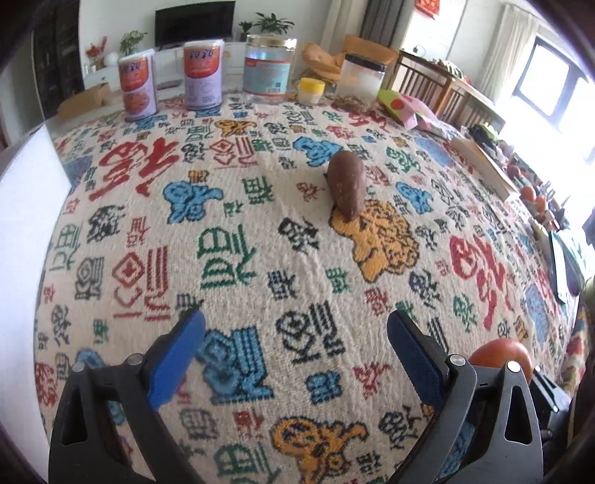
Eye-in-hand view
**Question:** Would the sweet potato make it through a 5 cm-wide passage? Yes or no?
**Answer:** yes

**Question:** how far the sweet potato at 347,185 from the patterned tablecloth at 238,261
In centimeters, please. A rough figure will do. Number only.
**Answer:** 11

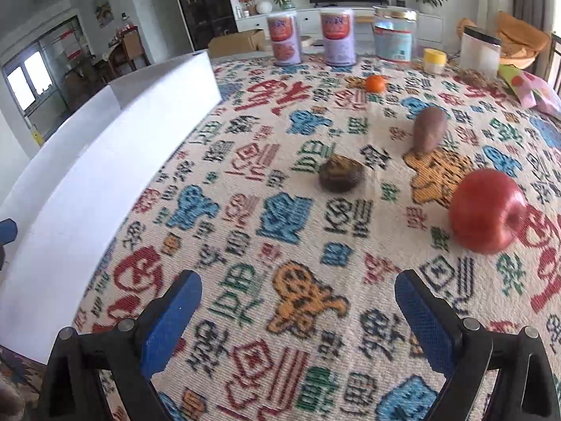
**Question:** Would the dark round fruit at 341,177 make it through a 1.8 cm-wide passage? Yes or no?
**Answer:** no

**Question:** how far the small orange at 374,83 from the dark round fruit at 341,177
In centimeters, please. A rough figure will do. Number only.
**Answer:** 22

